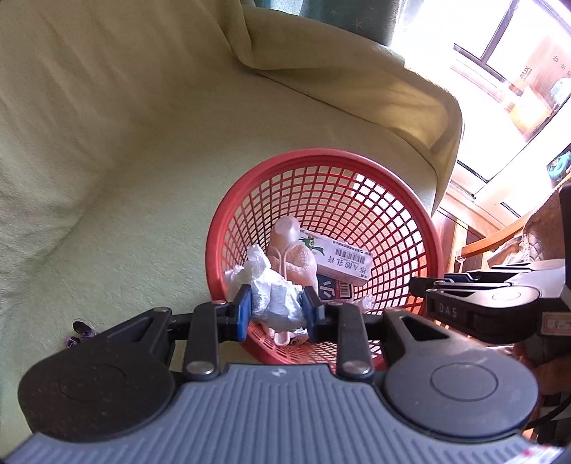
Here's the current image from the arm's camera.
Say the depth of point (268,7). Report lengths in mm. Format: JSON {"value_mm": 448}
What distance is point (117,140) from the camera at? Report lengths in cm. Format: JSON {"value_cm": 37.2}
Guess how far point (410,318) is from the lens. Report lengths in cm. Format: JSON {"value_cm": 8.4}
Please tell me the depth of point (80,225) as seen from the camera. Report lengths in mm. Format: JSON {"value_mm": 364}
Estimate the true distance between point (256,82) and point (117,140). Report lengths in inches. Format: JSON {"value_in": 13.1}
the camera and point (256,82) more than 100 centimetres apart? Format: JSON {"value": false}
